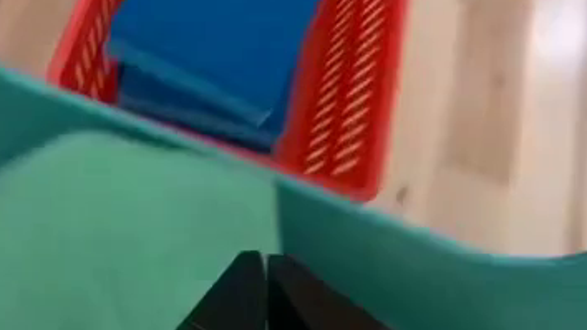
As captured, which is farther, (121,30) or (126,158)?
(121,30)

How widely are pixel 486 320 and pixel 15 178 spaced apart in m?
0.151

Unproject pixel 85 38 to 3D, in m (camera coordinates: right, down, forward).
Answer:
(-0.067, -0.041, 0.168)

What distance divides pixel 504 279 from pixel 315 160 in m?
0.085

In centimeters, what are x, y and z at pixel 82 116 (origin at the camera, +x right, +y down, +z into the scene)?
(-5.8, -1.3, 14.2)

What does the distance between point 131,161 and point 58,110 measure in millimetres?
25

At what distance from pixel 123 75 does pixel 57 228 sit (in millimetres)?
73

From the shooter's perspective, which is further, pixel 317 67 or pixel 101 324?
pixel 317 67

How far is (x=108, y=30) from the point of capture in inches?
7.08

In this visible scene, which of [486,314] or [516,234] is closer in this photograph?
[486,314]

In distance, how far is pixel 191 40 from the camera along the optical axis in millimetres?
185

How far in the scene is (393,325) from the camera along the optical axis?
200 millimetres

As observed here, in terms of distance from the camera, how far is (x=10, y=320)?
4.81 inches

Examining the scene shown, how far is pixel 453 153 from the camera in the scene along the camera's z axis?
27.7 centimetres

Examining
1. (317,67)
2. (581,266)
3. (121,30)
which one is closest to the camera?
(581,266)

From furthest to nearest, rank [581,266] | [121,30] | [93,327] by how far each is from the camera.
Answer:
1. [121,30]
2. [581,266]
3. [93,327]

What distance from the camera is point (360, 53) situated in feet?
0.756

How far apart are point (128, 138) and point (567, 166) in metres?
0.243

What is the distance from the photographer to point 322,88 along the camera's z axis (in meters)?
0.243

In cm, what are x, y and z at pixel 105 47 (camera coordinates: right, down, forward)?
(-6.5, -4.1, 17.9)

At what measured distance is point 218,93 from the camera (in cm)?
18.5

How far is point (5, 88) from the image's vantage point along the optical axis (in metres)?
0.135

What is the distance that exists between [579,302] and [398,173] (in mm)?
113
